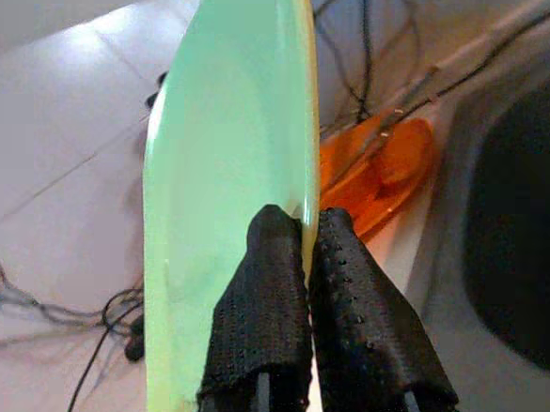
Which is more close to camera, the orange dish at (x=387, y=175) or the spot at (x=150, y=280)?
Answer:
The spot at (x=150, y=280) is closest.
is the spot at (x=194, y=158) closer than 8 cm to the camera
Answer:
Nope
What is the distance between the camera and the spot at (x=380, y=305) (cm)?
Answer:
The depth is 6.4 cm.
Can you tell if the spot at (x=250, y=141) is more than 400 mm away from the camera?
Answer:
Nope
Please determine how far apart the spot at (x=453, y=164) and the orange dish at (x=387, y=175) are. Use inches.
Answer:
Just about 2.8 in.
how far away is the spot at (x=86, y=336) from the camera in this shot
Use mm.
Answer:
Depth: 697 mm.
